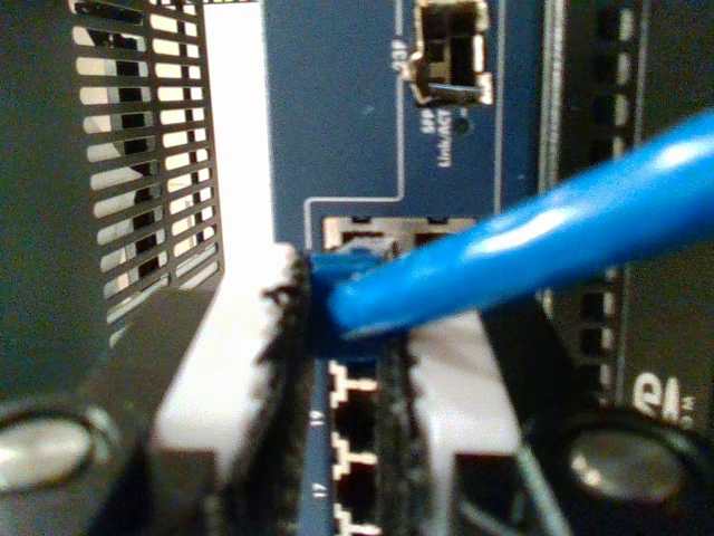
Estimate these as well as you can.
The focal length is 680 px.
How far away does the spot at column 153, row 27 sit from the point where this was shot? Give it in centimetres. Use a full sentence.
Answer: Relative to the camera, the spot at column 153, row 27 sits at a depth of 42.6 cm.
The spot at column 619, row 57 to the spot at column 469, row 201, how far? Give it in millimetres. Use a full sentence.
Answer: The real-world distance between the spot at column 619, row 57 and the spot at column 469, row 201 is approximately 31 mm.
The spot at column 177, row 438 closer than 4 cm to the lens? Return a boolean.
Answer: false
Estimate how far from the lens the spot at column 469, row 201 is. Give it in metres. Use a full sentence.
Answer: From the viewpoint of this photo, the spot at column 469, row 201 is 0.113 m away.
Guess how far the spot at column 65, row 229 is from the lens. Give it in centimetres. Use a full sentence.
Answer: The range from the camera to the spot at column 65, row 229 is 32.7 cm.
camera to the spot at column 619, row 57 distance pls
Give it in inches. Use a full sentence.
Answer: From the viewpoint of this photo, the spot at column 619, row 57 is 3.8 in away.
